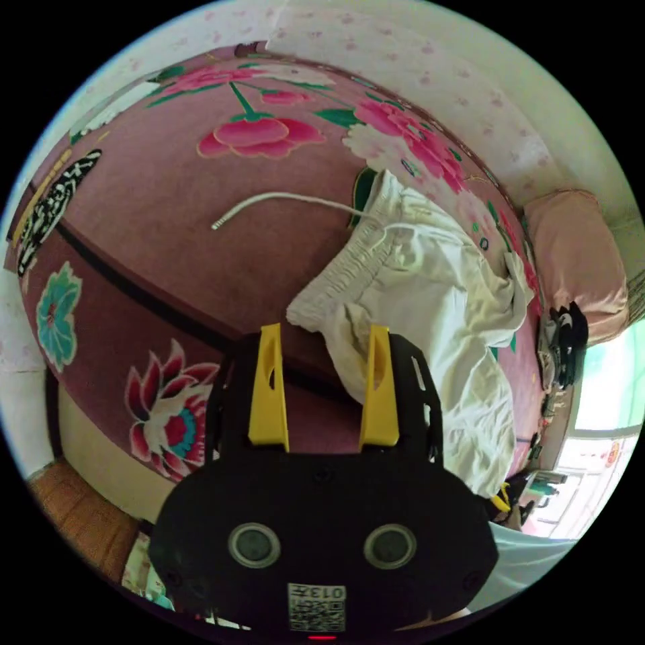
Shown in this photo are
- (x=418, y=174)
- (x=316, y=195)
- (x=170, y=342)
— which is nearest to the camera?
(x=170, y=342)

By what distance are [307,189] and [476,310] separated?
392mm

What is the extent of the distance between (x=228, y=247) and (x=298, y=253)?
8.6cm

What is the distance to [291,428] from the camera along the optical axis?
185 millimetres

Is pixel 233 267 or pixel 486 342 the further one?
pixel 486 342

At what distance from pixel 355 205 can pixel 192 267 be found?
0.257 m

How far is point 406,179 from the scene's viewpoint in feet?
1.136

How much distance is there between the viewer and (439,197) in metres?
0.387

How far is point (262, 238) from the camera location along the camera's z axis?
0.695 feet

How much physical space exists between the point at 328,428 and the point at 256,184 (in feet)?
1.120

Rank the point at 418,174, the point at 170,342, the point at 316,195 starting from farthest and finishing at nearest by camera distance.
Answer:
the point at 418,174
the point at 316,195
the point at 170,342

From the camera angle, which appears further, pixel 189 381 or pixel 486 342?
pixel 486 342

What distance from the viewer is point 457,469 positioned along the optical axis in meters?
0.267

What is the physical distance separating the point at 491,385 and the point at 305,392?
402 mm

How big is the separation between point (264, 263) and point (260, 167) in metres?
0.182

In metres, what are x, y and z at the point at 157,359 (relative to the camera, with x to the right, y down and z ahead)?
(-0.182, 0.034, 0.156)

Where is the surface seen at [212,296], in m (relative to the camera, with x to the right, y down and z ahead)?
(-0.123, -0.034, 0.184)

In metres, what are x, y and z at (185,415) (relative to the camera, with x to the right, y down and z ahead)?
(-0.150, 0.094, 0.158)

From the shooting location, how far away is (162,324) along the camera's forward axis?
16.2cm

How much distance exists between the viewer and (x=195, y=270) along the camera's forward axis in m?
0.181

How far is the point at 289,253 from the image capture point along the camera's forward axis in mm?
221

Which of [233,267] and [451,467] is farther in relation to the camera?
[451,467]

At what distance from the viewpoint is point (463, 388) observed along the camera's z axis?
0.867ft
